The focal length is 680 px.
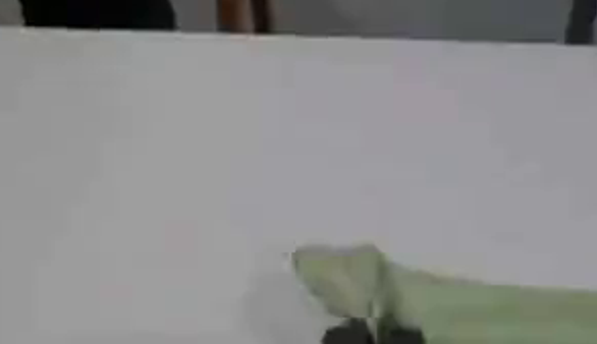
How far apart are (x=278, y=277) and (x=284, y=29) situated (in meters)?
1.59

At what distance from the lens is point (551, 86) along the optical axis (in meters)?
0.39

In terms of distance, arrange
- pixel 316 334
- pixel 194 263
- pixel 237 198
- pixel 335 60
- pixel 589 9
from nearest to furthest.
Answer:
1. pixel 316 334
2. pixel 194 263
3. pixel 237 198
4. pixel 335 60
5. pixel 589 9

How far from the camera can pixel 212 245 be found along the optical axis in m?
0.27

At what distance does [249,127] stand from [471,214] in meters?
0.13

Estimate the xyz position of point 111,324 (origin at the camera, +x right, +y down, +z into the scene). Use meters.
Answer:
(-0.065, 0.053, 0.237)

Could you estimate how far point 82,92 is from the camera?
1.306 ft

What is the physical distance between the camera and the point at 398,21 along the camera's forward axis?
1.74m

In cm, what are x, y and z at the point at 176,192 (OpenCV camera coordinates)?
(-5.5, 0.9, 30.6)

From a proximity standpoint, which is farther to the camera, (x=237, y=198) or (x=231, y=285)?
(x=237, y=198)

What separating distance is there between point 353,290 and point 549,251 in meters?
0.08

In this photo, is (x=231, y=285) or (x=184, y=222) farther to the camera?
(x=184, y=222)

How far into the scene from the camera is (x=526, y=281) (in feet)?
0.81

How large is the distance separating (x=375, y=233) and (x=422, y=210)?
2.6cm

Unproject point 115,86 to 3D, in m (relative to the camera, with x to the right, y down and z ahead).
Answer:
(-0.108, -0.050, 0.402)

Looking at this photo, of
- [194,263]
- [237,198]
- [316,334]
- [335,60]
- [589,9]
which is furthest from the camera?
[589,9]

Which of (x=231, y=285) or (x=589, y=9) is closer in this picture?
(x=231, y=285)

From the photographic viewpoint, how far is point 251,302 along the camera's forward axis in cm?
24.4

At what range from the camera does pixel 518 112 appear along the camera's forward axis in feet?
1.18

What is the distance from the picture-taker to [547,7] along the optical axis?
1.67 metres

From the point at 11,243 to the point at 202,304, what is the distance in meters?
0.09

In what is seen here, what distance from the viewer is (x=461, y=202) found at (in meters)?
0.29

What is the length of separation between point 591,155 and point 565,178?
1.10 inches
